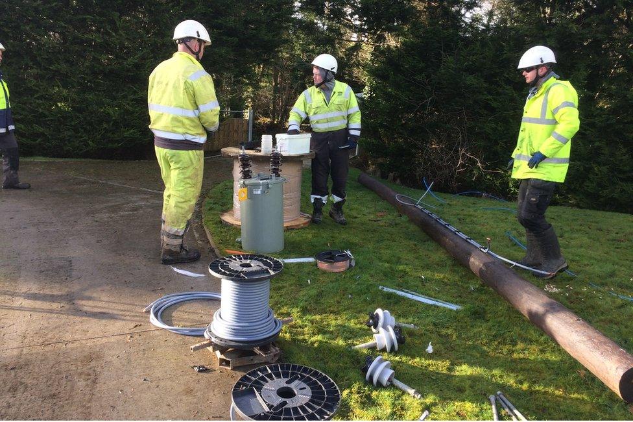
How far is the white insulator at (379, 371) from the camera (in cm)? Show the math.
Endpoints: (379, 355), (379, 385)
Actual size ~ 19.1 cm
Apparent size = 385 - 355 = 30 px
Focal length ~ 460 px
Depth = focal length * actual size / apparent size = 460 * 19.1 / 30 = 292.9 cm
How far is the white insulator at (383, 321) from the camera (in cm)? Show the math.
Endpoints: (371, 326), (395, 326)
Actual size ~ 17.4 cm
Apparent size = 395 - 371 = 24 px
Depth = focal length * actual size / apparent size = 460 * 17.4 / 24 = 333.5 cm
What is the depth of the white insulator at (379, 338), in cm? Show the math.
Endpoints: (352, 347), (397, 340)
Actual size ~ 32.3 cm
Apparent size = sqrt((397 - 352)**2 + (347 - 340)**2) = 46 px
Depth = focal length * actual size / apparent size = 460 * 32.3 / 46 = 323.0 cm
